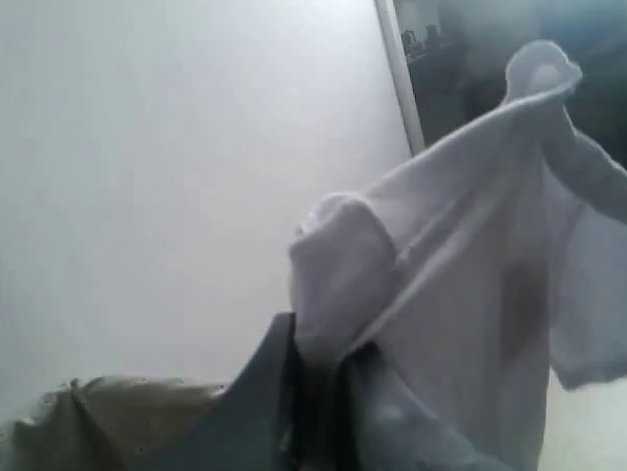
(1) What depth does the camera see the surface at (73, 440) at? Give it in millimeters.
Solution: 482
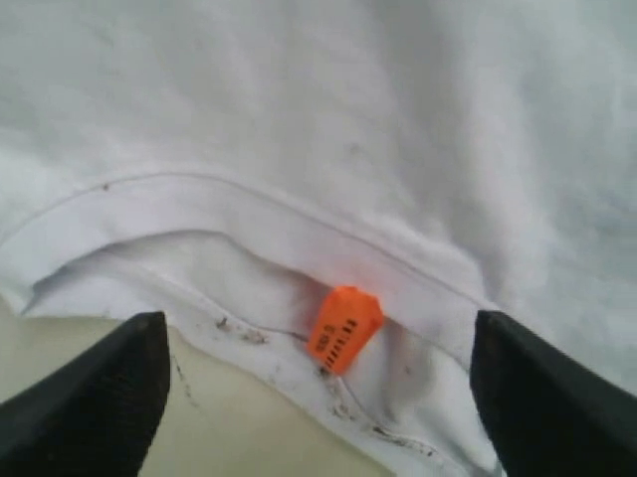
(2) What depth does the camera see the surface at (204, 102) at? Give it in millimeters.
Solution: 115
